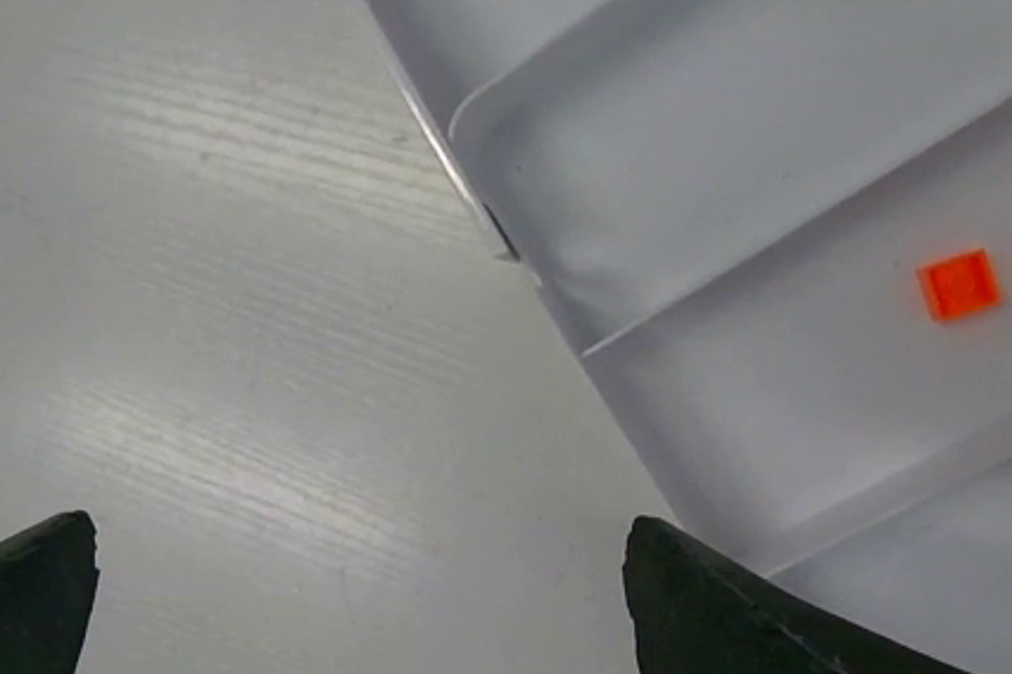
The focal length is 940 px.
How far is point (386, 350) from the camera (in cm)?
32.4
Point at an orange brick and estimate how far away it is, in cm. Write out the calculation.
Pixel: (958, 283)
Edge pixels: (951, 258), (971, 316)
Span in pixels = sqrt((971 - 951)**2 + (316 - 258)**2) = 61 px
True span ~ 1.7 cm
Depth = focal length * true span / span in pixels = 940 * 1.7 / 61 = 26.2 cm
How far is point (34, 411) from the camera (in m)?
0.372
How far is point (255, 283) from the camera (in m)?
0.336
